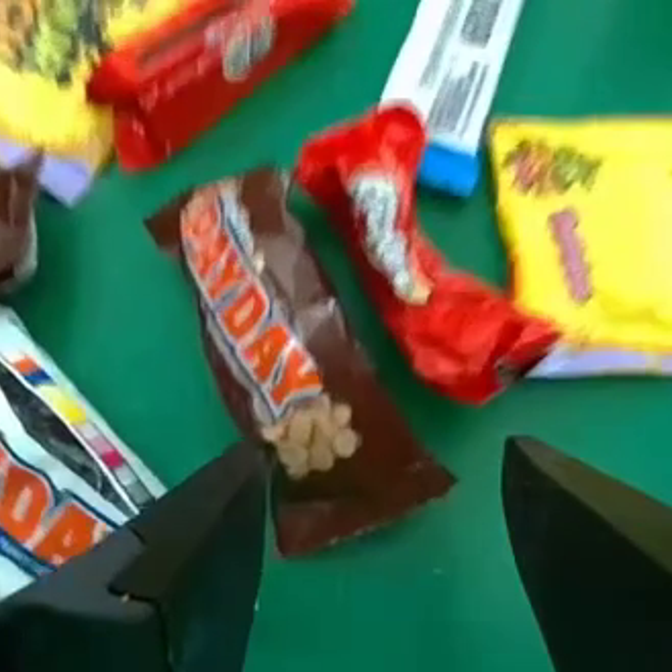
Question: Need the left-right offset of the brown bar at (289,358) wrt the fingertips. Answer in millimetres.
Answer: 16 to the left

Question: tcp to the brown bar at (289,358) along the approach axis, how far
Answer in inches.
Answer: 1.1

